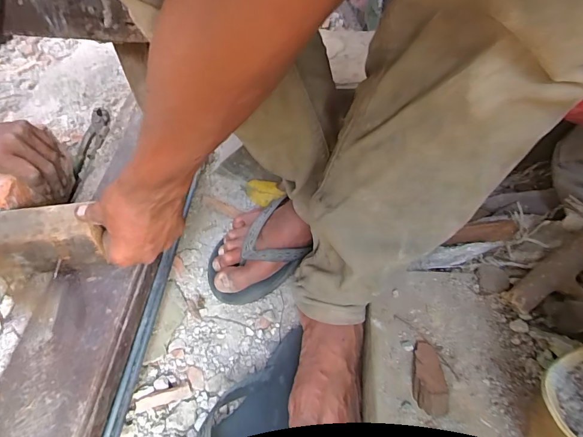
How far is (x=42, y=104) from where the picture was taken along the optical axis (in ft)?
2.359

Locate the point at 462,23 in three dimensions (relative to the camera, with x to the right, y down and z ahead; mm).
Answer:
(84, -96, 187)

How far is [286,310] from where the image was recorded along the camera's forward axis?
502 millimetres

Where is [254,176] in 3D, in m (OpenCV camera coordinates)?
(-0.060, -0.067, 0.617)

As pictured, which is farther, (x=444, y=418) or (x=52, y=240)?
(x=52, y=240)

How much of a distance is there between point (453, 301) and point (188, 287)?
0.334 m

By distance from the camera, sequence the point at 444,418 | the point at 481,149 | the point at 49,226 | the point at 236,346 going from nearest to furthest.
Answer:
the point at 481,149
the point at 444,418
the point at 49,226
the point at 236,346

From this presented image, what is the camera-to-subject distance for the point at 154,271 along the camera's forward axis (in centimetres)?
49.2

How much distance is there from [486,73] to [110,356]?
424 mm

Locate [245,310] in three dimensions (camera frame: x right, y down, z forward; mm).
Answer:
(-61, 123, 508)

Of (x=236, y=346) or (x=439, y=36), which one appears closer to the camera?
(x=439, y=36)

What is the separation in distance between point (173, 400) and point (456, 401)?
308 mm

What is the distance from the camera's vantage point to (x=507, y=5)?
0.486 ft

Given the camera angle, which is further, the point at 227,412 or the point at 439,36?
the point at 227,412

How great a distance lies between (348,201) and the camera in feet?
0.989

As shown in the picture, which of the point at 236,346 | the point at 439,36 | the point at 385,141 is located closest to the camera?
the point at 439,36

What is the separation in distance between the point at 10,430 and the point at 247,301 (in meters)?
0.270

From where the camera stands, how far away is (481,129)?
0.687 ft

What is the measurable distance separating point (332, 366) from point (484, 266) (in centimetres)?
21.4

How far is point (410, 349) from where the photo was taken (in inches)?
14.73

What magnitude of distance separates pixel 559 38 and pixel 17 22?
0.584 m

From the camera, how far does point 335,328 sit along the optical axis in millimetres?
392

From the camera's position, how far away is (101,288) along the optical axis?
0.448 m
